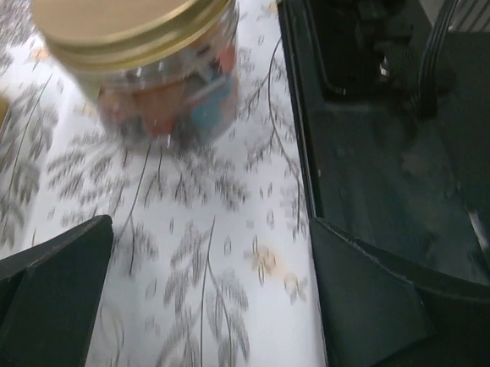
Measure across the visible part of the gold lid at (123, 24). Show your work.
Physical span ≈ 6.7 cm
Opposite edges: (35, 24), (213, 24)
Apparent span = 213 - 35 = 178 px
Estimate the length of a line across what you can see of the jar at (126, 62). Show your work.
Physical span ≈ 7.3 cm
Opposite edges: (60, 62), (235, 62)
Apparent span = 235 - 60 = 175 px
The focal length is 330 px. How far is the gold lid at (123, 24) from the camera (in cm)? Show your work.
Distance from the camera = focal length × physical span / apparent span = 330 × 6.7 / 178 = 12.4 cm
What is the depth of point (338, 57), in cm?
19.1
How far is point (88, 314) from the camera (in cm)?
12.0
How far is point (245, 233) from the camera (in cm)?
14.8
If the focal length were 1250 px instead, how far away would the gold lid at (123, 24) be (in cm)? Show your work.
Distance from the camera = focal length × physical span / apparent span = 1250 × 6.7 / 178 = 47.1 cm
